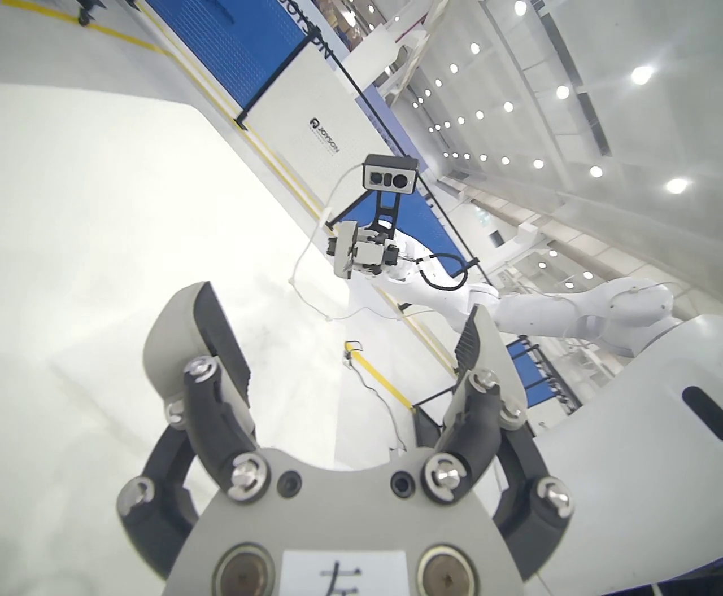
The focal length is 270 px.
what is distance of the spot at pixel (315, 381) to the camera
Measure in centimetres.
44.1 centimetres

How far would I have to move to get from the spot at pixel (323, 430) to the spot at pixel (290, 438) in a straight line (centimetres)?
7.3 centimetres

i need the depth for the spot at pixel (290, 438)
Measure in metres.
0.338 metres

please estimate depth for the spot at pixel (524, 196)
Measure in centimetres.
645.6 centimetres

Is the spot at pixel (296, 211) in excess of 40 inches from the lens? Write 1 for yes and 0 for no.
1

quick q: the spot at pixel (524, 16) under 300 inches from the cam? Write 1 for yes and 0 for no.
1

